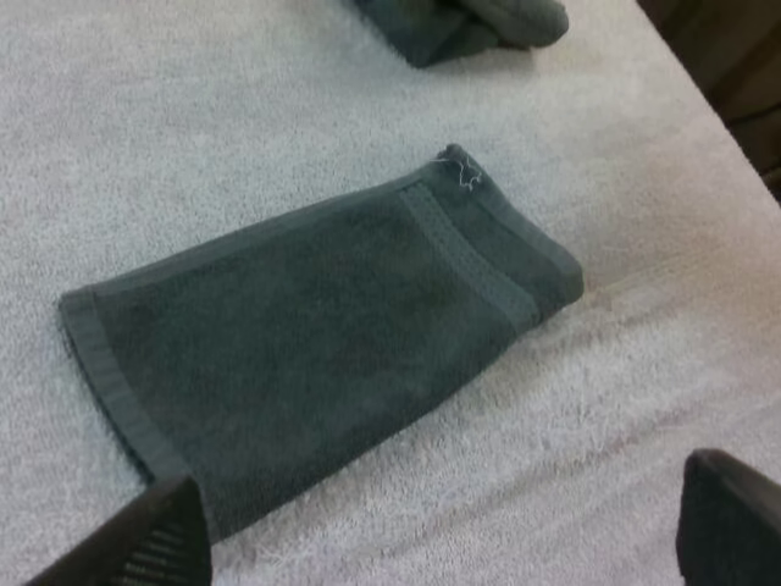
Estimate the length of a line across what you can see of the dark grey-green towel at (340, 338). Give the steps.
True size: about 14.2 cm
Edge pixels: (267, 221), (398, 430)
Apparent size = sqrt((398 - 267)^2 + (430 - 221)^2) = 247 px
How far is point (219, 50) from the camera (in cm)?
47.8
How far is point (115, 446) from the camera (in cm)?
34.3
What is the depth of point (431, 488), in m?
0.40
